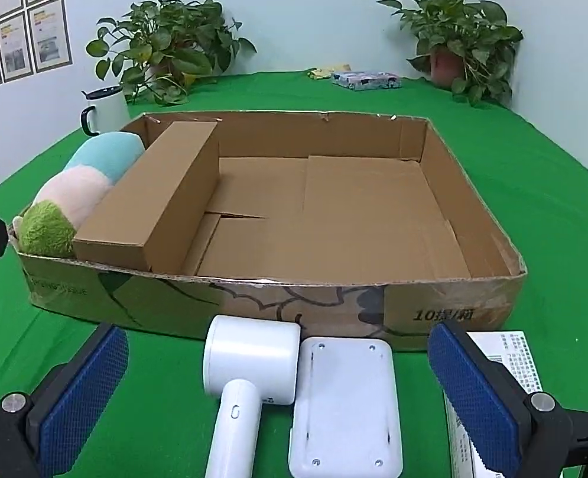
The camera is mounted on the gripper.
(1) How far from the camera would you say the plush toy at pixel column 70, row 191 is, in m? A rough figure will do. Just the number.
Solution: 0.30
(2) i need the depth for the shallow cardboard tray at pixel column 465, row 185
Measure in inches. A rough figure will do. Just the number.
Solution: 15
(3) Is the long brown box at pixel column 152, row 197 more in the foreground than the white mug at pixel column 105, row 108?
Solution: yep
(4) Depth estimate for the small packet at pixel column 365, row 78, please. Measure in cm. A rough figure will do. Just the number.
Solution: 104
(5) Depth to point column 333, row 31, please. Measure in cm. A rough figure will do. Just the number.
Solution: 124
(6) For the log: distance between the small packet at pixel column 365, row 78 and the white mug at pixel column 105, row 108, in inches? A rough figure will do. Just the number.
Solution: 30
